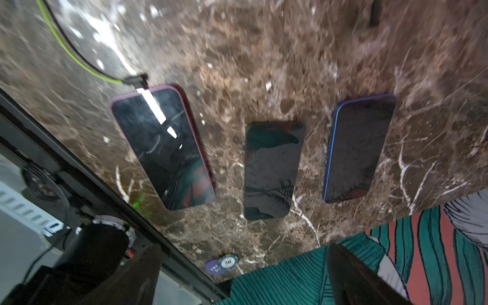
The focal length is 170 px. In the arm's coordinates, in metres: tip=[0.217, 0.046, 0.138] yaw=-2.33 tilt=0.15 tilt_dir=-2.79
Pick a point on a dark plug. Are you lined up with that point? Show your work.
Dark plug: at (136, 79)
Spot straight below the gripper: (229, 143)
Error right in the picture ≈ -0.086 m
Error up in the picture ≈ 0.069 m
Picture right, in the arm's axes = (cos(yaw), sin(yaw)) = (cos(-2.33), sin(-2.33)) = (-0.688, -0.725)
Picture up, in the arm's axes = (-sin(yaw), cos(yaw)) = (0.725, -0.688)
Move = error right * picture right + error up * picture up = -0.086 * (-0.688, -0.725) + 0.069 * (0.725, -0.688) = (0.109, 0.015) m
Target = tip + move = (0.217, 0.046) + (0.109, 0.015) = (0.326, 0.061) m
Length of the move = sqrt(0.109^2 + 0.015^2) = 0.110 m
Lined up (within 0.02 m)? 0.110 >= 0.02, so no
